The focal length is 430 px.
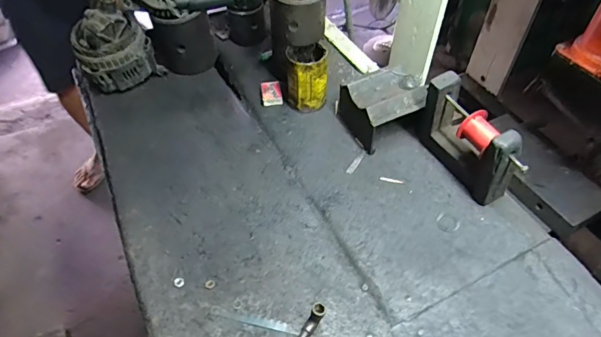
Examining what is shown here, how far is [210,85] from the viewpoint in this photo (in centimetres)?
89.1

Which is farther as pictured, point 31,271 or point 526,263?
point 31,271

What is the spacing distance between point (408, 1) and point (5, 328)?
1623 millimetres

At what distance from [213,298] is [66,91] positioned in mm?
1350

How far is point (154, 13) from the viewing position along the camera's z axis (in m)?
0.799

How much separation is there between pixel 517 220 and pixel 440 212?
0.117 metres

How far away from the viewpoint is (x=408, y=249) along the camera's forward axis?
628 mm

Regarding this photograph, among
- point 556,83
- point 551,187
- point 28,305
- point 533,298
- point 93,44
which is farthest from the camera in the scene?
point 28,305

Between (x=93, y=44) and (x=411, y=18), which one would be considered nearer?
(x=93, y=44)

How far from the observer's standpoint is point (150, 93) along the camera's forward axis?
0.881 metres

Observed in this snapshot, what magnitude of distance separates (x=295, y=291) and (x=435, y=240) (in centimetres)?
22.3

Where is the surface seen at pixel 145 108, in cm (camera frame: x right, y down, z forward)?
(-30.8, -12.0, 84.6)

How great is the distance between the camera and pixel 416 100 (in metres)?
0.713

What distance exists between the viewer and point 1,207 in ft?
5.975

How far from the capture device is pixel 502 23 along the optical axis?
3.587 feet

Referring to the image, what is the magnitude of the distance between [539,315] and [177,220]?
1.776ft

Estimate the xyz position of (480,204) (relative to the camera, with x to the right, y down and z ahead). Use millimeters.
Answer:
(285, 57, 673)

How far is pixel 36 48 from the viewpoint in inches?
58.99

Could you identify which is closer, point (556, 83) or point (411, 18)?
point (411, 18)

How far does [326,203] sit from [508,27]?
29.64 inches

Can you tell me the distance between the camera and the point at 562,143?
1.318 metres

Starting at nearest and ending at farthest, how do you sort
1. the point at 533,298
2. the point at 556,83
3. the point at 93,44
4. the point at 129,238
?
the point at 533,298, the point at 129,238, the point at 93,44, the point at 556,83

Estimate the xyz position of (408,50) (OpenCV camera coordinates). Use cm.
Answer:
(25.1, -27.5, 98.6)
